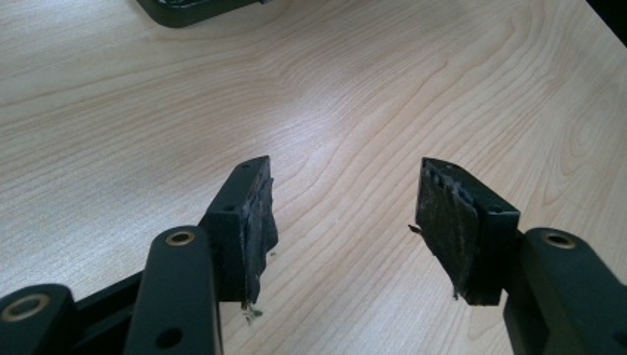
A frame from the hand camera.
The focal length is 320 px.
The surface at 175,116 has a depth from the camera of 6 in.
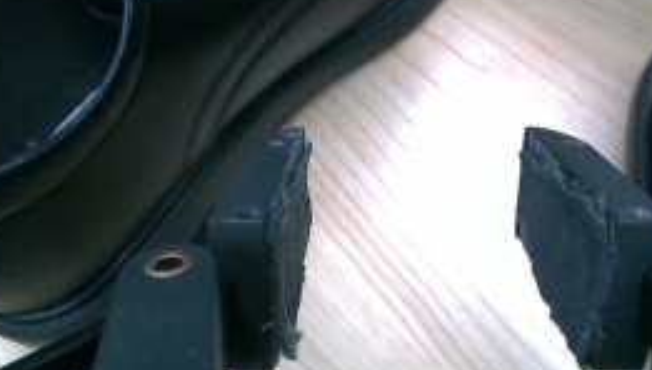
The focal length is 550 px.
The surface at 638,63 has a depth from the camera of 7 in.
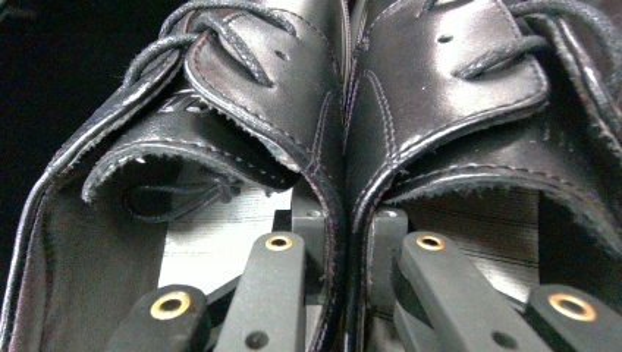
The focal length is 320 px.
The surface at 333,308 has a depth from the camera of 3 in.
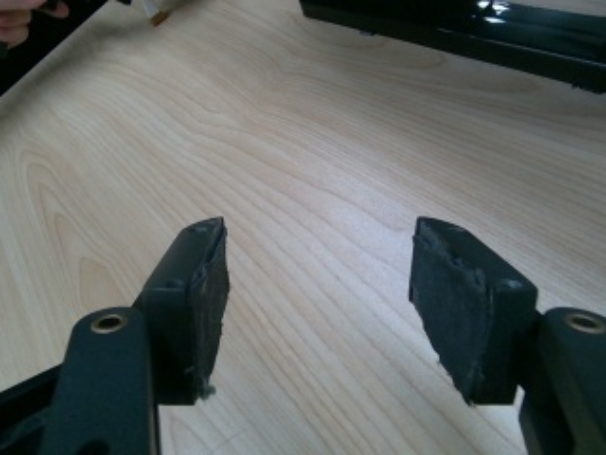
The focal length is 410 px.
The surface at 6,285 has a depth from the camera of 11 in.
